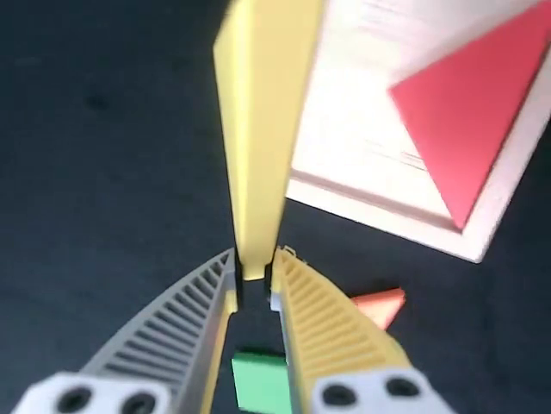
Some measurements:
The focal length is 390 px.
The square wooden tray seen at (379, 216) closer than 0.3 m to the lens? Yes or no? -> yes
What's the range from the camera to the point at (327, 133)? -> 0.18 m
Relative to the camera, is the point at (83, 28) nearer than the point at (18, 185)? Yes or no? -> yes
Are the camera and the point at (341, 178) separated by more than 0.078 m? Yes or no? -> yes
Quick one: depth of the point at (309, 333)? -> 0.09 m
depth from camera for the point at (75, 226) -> 0.26 m
